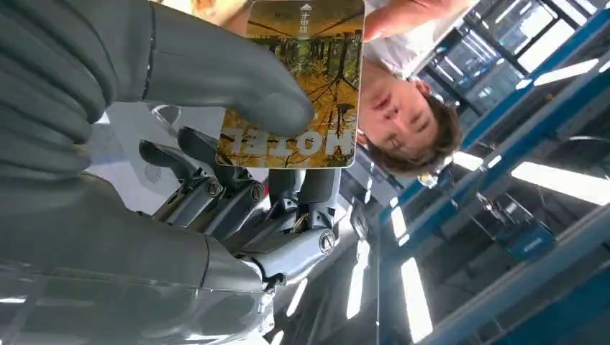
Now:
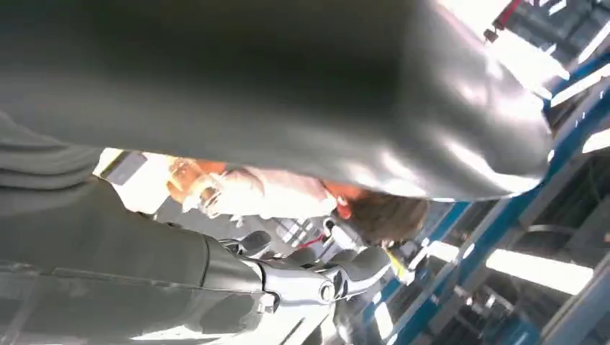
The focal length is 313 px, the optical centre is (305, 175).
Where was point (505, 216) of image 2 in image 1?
[539, 130]
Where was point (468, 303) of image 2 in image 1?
[488, 208]
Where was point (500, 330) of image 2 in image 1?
[514, 234]
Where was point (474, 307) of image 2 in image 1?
[492, 213]
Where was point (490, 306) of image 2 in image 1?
[508, 212]
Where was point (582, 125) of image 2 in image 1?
out of view
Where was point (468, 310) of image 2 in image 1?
[486, 215]
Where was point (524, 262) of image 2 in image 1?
[553, 174]
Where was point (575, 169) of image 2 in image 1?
out of view
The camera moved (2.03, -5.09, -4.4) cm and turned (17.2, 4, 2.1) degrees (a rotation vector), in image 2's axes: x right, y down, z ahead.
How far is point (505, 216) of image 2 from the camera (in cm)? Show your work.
In image 1: (539, 130)
Lens distortion: small
Without the rotation = (539, 130) rotated by (-17.2, -4, -2.1) degrees = (506, 217)
Parallax in x = 506 − 505 = 1 px, too small to triangulate
Depth by eye ≈ 358.0 cm
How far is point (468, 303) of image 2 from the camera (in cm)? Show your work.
In image 1: (488, 208)
Lens distortion: small
Without the rotation = (488, 208) rotated by (-17.2, -4, -2.1) degrees = (475, 299)
Parallax in x = 475 − 468 = 7 px, too small to triangulate
Depth by eye ≈ 215.4 cm
